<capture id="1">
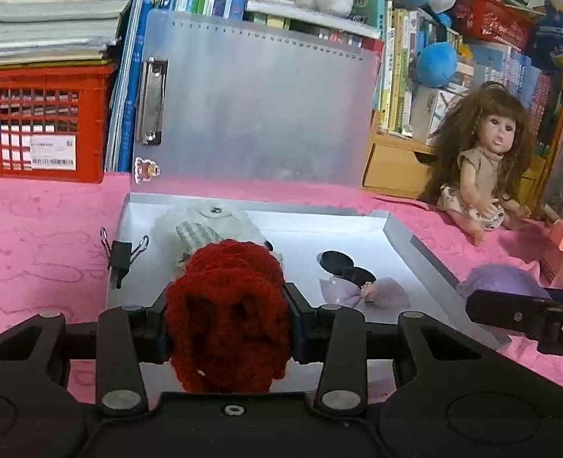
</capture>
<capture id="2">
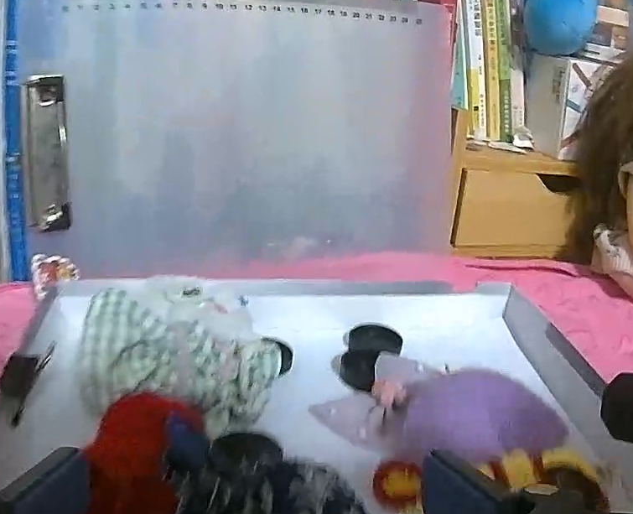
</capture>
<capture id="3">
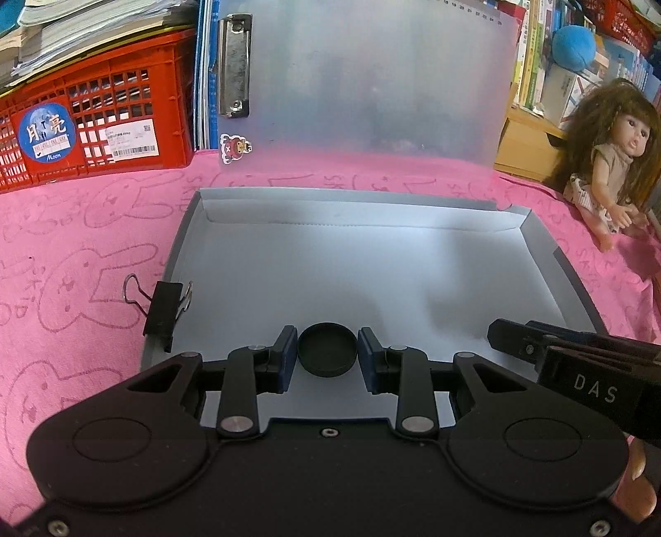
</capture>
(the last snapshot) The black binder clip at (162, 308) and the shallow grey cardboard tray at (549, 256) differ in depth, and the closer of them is the black binder clip.
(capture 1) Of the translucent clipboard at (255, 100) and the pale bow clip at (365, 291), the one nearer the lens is the pale bow clip.
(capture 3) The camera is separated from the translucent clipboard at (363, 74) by 26.2 centimeters.
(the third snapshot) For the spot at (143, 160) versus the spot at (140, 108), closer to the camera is the spot at (140, 108).
